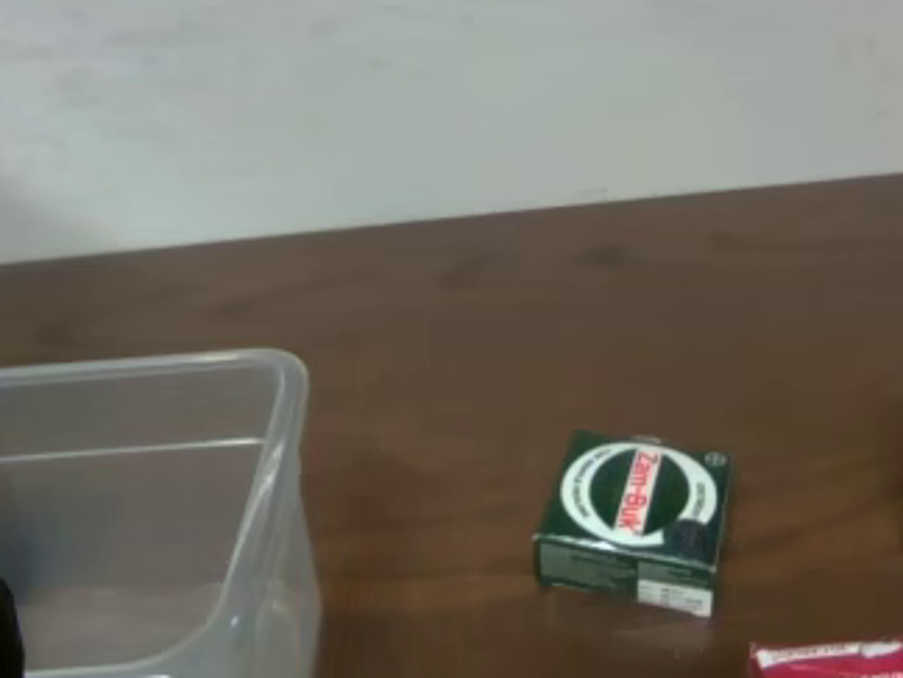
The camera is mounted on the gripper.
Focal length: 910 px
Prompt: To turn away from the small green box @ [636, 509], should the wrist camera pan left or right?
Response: Left

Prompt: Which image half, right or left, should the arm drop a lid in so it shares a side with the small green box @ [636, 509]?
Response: Right

